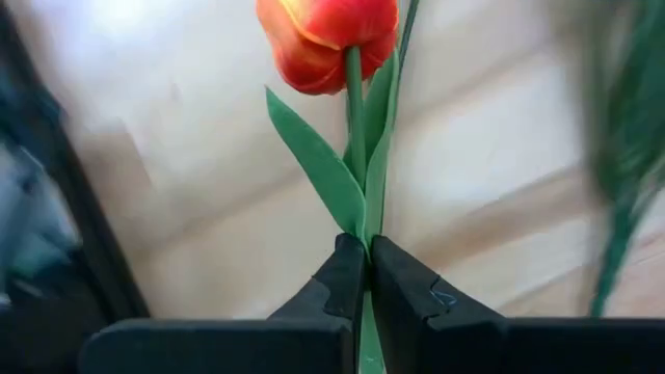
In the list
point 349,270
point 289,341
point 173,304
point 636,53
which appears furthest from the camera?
point 173,304

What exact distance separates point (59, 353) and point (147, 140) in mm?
108

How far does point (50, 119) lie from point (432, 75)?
0.702 ft

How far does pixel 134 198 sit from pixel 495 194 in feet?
0.631

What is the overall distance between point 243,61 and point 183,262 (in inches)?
4.48

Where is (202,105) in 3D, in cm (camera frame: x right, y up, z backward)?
(-7.3, 4.6, -18.2)

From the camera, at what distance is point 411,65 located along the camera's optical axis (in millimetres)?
167

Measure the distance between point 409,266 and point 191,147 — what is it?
0.482 feet

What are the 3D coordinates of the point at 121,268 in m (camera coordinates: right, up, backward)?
(-0.119, -0.043, -0.185)

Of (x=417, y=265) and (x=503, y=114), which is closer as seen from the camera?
(x=417, y=265)

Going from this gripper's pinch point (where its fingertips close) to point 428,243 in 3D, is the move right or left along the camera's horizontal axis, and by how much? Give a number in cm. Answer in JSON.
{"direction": "right", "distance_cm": 3.6}

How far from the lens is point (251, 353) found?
3.6 centimetres

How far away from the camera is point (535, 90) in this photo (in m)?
0.159

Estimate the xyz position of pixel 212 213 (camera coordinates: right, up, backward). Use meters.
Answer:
(-0.067, -0.013, -0.182)

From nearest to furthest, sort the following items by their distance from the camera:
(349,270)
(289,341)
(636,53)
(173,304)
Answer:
1. (289,341)
2. (349,270)
3. (636,53)
4. (173,304)

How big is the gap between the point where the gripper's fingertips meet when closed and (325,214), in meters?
0.066

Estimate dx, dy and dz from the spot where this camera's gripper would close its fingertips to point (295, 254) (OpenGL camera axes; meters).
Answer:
(-0.031, -0.014, -0.066)

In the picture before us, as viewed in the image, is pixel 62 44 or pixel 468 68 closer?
pixel 468 68

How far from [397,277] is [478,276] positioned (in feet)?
0.352

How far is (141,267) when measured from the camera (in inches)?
7.39

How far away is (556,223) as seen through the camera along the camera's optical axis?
0.158 meters

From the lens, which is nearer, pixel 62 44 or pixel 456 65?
pixel 456 65

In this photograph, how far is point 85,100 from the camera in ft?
0.631

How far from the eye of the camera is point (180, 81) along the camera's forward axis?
7.25 inches

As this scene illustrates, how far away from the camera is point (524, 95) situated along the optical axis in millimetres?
159

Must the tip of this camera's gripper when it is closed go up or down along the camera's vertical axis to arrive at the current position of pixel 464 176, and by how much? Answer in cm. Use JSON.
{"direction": "up", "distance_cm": 2.6}

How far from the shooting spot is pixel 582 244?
15.7cm
